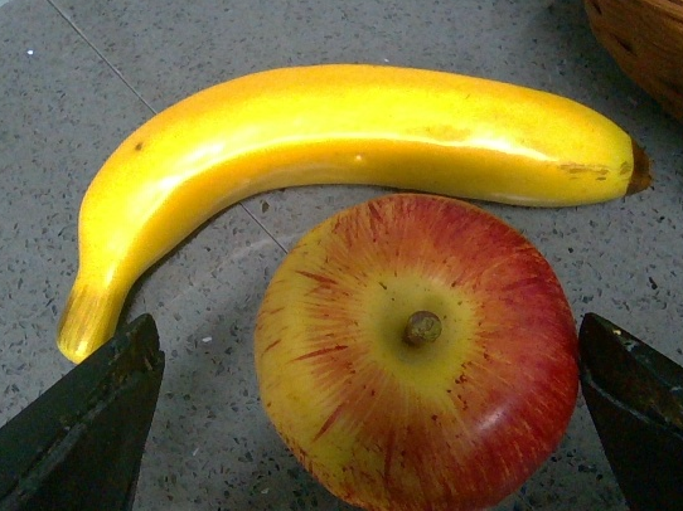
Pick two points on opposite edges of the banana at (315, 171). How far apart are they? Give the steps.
True size ≈ 16.0 cm
Endpoints: (79, 244), (561, 97)
Apparent size = sqrt((561 - 79)^2 + (244 - 97)^2) = 504 px
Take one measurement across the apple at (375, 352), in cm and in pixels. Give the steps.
True size ≈ 6.0 cm
Endpoints: (255, 352), (576, 352)
Apparent size = 576 - 255 = 321 px
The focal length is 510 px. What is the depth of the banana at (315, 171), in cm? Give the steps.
Depth = focal length * true size / apparent size = 510 * 16.0 / 504 = 16.2 cm
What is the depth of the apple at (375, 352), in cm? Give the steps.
Depth = focal length * true size / apparent size = 510 * 6.0 / 321 = 9.5 cm
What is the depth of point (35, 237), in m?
0.194
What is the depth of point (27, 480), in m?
0.059
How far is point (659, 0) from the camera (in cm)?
13.6
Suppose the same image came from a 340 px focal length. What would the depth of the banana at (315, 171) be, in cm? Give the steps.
Depth = focal length * true size / apparent size = 340 * 16.0 / 504 = 10.8 cm
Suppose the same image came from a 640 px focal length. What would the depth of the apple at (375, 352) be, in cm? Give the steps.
Depth = focal length * true size / apparent size = 640 * 6.0 / 321 = 12.0 cm
